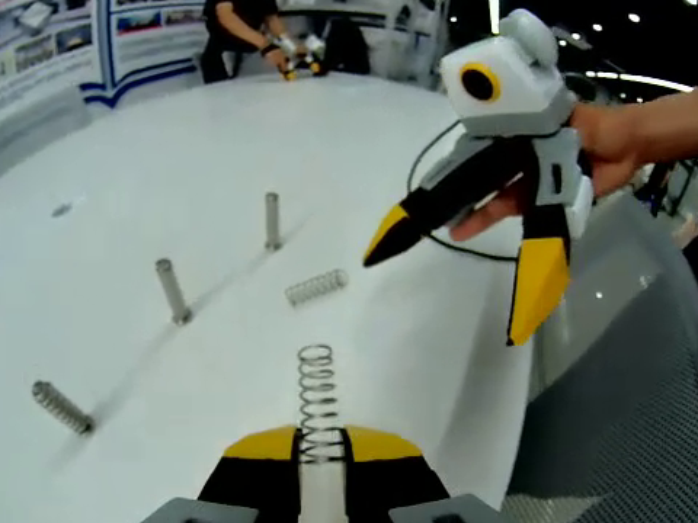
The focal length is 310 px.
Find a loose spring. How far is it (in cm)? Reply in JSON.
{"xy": [316, 286], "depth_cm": 25.3}
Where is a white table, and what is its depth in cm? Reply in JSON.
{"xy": [135, 161], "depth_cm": 45.2}
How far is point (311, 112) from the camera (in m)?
0.688
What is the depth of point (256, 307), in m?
0.246
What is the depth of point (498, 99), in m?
0.134
